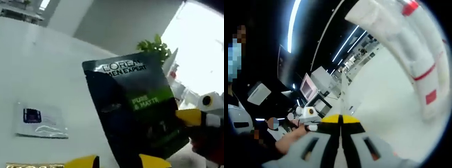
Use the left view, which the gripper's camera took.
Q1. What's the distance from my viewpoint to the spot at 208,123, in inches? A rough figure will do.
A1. 6 in.

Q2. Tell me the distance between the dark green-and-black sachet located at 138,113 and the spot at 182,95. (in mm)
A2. 175 mm.

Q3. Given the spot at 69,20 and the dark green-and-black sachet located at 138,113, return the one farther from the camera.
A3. The spot at 69,20.

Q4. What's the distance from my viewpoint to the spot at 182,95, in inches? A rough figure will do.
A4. 11 in.

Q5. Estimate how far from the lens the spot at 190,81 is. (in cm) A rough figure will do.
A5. 203 cm.

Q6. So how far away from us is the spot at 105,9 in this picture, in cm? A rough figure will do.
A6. 287 cm.

